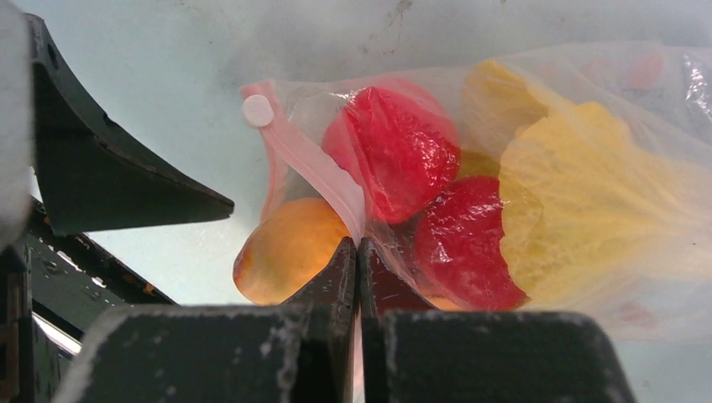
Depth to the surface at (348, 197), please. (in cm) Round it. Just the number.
15

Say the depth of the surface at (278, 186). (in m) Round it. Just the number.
0.25

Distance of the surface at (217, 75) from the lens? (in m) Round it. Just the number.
0.24

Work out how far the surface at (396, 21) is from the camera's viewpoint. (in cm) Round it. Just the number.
24

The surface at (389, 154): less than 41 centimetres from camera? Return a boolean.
True

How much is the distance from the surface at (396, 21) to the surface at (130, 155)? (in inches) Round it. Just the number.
7

